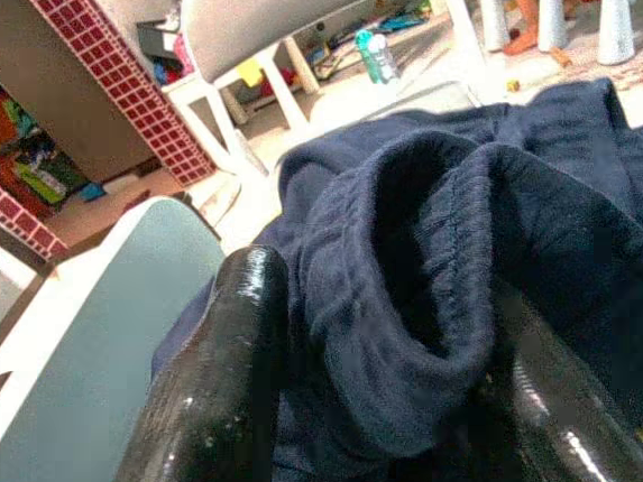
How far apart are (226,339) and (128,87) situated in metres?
1.967

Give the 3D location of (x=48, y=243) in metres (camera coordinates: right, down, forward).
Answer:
(-0.688, 0.007, 1.139)

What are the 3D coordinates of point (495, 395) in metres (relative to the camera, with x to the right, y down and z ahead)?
(0.024, 0.021, 0.062)

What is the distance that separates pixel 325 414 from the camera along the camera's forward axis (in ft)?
0.283

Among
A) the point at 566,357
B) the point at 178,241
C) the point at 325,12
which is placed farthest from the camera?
the point at 325,12

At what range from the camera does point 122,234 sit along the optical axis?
1.121 feet

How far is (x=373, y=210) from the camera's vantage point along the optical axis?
2.98 inches

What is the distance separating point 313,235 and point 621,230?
63 mm

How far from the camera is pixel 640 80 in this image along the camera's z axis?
118.7cm

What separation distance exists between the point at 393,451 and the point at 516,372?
29 mm

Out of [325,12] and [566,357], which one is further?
[325,12]

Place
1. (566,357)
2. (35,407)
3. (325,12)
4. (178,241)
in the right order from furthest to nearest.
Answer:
(325,12) → (178,241) → (35,407) → (566,357)

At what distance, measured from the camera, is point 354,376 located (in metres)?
0.074

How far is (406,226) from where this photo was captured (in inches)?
3.25

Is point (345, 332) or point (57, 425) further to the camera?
point (57, 425)

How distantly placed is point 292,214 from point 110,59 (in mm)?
1872

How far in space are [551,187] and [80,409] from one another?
0.915 feet

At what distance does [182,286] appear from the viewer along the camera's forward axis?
1.217 feet

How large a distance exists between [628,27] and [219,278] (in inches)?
61.68

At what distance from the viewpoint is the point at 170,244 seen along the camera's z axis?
375 millimetres

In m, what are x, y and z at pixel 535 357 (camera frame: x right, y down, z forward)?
(0.029, 0.016, 0.061)

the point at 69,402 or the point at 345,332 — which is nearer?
the point at 345,332

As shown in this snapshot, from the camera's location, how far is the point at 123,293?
1.050ft
